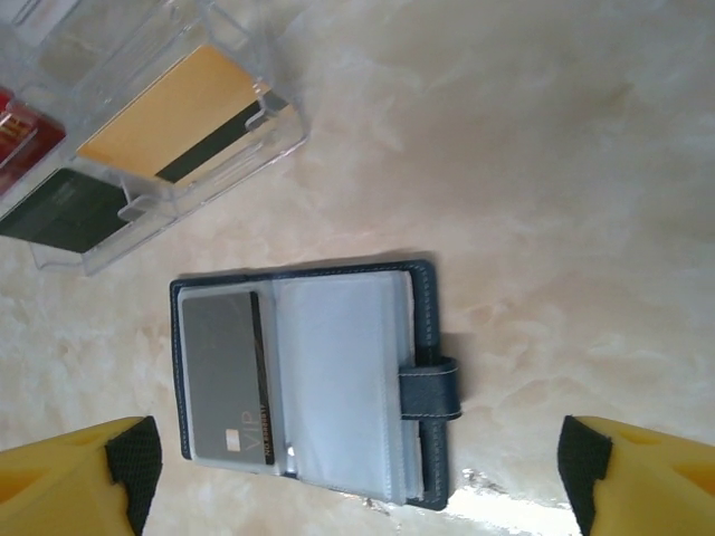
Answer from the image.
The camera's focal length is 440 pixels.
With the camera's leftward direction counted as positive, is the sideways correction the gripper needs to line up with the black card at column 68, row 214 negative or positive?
positive
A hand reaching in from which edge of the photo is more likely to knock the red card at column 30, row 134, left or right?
left
